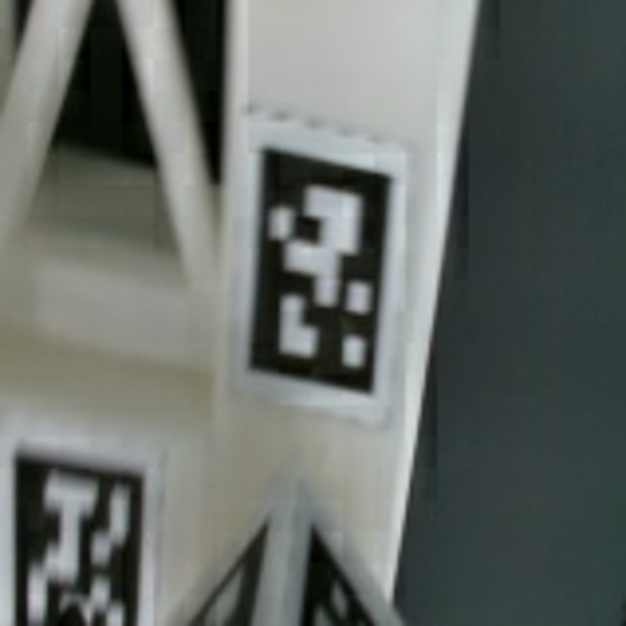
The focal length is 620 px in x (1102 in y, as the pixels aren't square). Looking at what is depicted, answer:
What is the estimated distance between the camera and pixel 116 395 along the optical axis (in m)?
0.106

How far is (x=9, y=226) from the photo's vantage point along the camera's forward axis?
0.106 metres

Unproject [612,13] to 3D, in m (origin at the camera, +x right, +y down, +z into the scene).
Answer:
(0.090, -0.050, 0.187)

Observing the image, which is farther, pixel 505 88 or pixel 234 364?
pixel 505 88

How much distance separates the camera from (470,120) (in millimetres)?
190

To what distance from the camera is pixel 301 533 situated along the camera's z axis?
3.48 inches

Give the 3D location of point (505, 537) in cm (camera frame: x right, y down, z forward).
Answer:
(6.8, 4.5, 21.8)

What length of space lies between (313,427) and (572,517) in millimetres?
149

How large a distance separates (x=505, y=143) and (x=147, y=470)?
13.2 cm

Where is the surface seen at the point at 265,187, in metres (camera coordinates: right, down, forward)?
(-0.007, -0.011, 0.097)

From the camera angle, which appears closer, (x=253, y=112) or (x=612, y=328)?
(x=253, y=112)

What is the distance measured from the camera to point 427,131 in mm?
98

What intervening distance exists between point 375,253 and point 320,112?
15mm

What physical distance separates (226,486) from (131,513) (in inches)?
0.64

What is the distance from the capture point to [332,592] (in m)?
0.089

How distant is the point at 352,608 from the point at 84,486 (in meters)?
0.047

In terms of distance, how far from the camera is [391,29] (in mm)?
95

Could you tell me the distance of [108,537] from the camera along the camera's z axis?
10.6cm

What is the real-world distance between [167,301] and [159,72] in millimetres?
22

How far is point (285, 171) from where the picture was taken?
0.097m

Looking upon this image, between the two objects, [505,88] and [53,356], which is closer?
[53,356]
